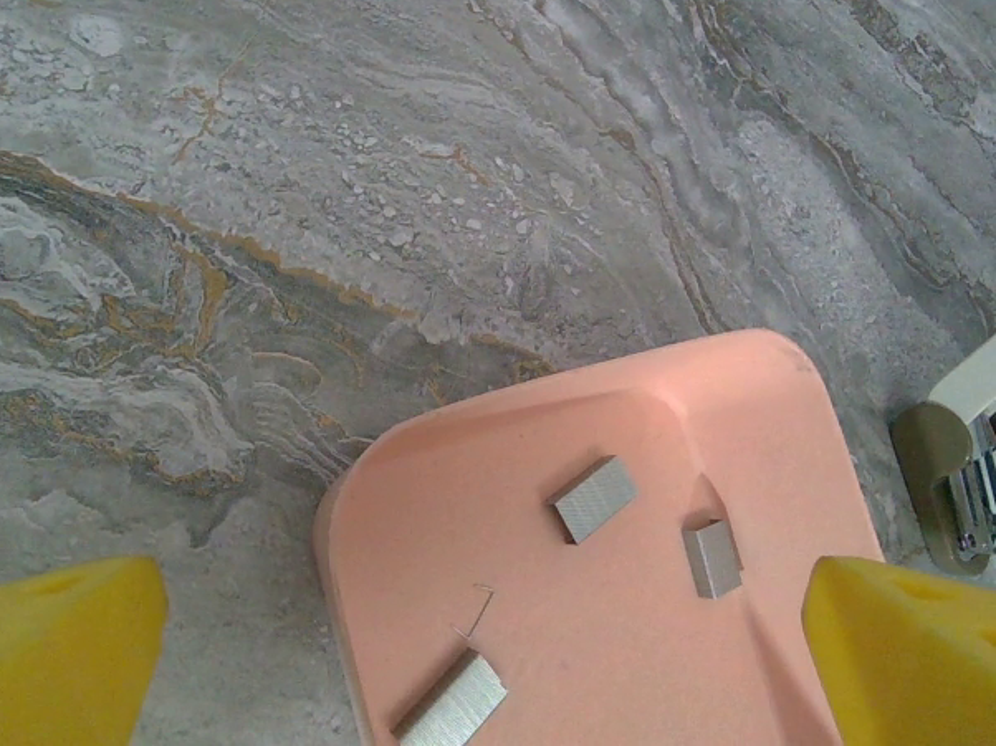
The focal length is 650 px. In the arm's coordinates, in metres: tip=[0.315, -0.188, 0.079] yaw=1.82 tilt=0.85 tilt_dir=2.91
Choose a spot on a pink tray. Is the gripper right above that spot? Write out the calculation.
Pink tray: pixel (432, 500)
Going straight down, the gripper lands at: (360, 574)
Offset right in the image ≈ 0.018 m
Offset up in the image ≈ 0.016 m
Image right, in the arm's axes = (cos(yaw), sin(yaw)) = (cos(1.82), sin(1.82)) = (-0.247, 0.969)
Image up, in the arm's axes = (-sin(yaw), cos(yaw)) = (-0.969, -0.247)
Move = offset right × image right + offset up × image up = 0.018 × (-0.247, 0.969) + 0.016 × (-0.969, -0.247) = (-0.020, 0.013) m
Goal = tip + move = (0.315, -0.188) + (-0.020, 0.013) = (0.295, -0.175) m
Length of the move = √((-0.020)² + 0.013²) = 0.024 m
Lined up (within 0.02 m)? 0.024 ≥ 0.02, so no
